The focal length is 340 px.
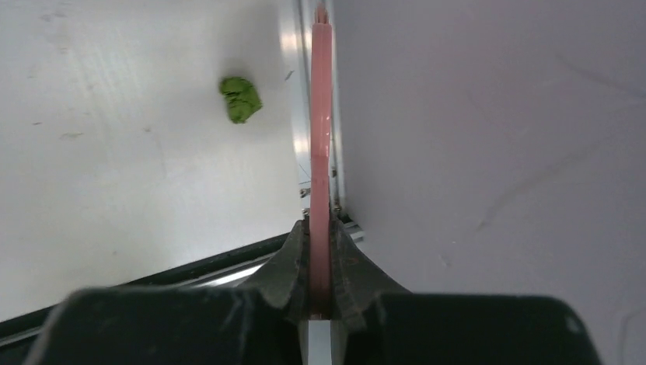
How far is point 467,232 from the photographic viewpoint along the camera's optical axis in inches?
10.65

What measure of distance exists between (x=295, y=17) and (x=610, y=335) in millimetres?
345

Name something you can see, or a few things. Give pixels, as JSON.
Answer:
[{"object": "pink brush", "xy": [320, 112]}]

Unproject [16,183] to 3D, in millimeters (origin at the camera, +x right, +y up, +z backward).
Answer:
(-268, -1, -291)

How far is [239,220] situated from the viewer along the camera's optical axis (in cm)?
39.3

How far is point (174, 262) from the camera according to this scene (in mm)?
380

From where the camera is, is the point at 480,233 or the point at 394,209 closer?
the point at 480,233

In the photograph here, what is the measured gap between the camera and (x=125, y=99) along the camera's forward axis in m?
0.299

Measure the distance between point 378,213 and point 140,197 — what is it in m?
0.259

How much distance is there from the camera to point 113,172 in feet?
1.045

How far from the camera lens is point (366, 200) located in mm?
422

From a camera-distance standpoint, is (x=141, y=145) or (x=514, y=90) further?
(x=141, y=145)

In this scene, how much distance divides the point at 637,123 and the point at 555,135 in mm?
37

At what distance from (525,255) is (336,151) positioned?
0.268 metres

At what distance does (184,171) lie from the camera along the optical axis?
1.133 feet

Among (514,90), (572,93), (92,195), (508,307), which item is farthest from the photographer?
(92,195)

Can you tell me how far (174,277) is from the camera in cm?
38.7

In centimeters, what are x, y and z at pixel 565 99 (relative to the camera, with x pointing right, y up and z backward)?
(12.9, 4.4, -17.7)
